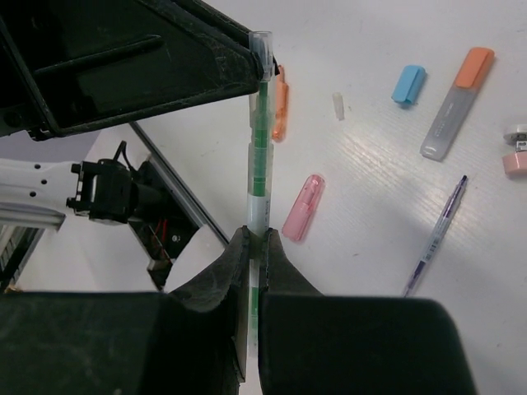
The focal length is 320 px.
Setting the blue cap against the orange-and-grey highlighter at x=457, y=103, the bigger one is the orange-and-grey highlighter.
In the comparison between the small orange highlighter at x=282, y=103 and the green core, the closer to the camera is the green core.
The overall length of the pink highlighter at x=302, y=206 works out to 8.6 cm.
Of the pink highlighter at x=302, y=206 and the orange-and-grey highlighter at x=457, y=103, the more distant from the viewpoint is the pink highlighter.
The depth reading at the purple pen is 31.2 cm.
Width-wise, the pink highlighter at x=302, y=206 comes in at 2.7 cm.
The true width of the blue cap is 2.5 cm.
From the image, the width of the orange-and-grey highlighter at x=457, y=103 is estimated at 2.6 cm.
